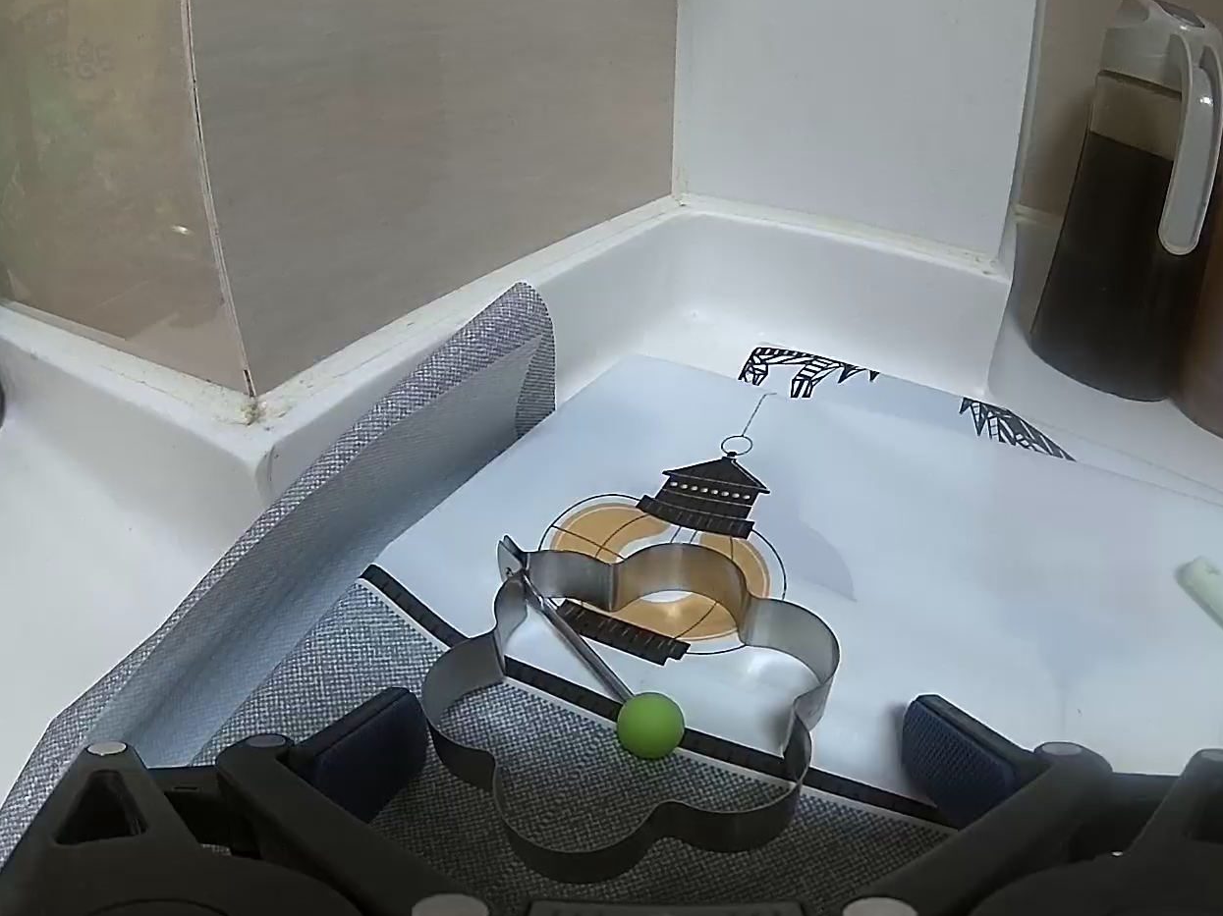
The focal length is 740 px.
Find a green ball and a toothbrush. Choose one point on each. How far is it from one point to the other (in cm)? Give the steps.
Green ball: pixel (649, 726), depth ~ 14.7 cm
Toothbrush: pixel (1200, 579), depth ~ 18.4 cm
Gap in the image plane ~ 17.0 cm
Depth gap = 18.4 - 14.7 = 3.7 cm
Total distance = sqrt(gap in the image plane**2 + depth gap**2) = sqrt(17.0**2 + 3.7**2) = 17.4 cm
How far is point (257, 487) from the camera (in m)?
0.155
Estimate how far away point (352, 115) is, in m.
0.150
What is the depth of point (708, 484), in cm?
22.1
